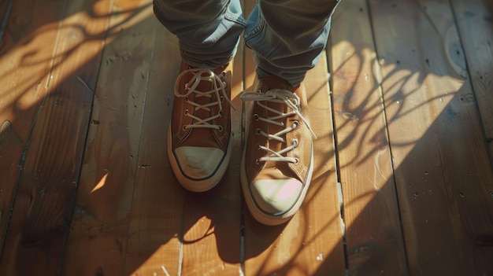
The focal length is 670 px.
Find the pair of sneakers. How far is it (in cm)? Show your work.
Pixel: (262, 147)
Edge pixels: (176, 90), (308, 186)
Span in pixels = sqrt((308 - 176)^2 + (186 - 90)^2) = 163 px
Physical span: about 26.4 cm
Distance = focal length * physical span / span in pixels = 670 * 26.4 / 163 = 108.5 cm
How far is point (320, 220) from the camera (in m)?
1.088
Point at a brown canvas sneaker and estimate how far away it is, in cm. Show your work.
Pixel: (276, 150)
Edge pixels: (273, 224), (278, 78)
Span in pixels = sqrt((278 - 273)^2 + (224 - 78)^2) = 146 px
Physical span: about 23.6 cm
Distance = focal length * physical span / span in pixels = 670 * 23.6 / 146 = 108.3 cm
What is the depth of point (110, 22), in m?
1.275
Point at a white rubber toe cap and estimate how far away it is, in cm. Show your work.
Pixel: (198, 161)
Edge pixels: (176, 160), (220, 162)
Span in pixels = sqrt((220 - 176)^2 + (162 - 160)^2) = 44 px
Physical span: about 7.0 cm
Distance = focal length * physical span / span in pixels = 670 * 7.0 / 44 = 106.6 cm
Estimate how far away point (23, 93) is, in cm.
118.4
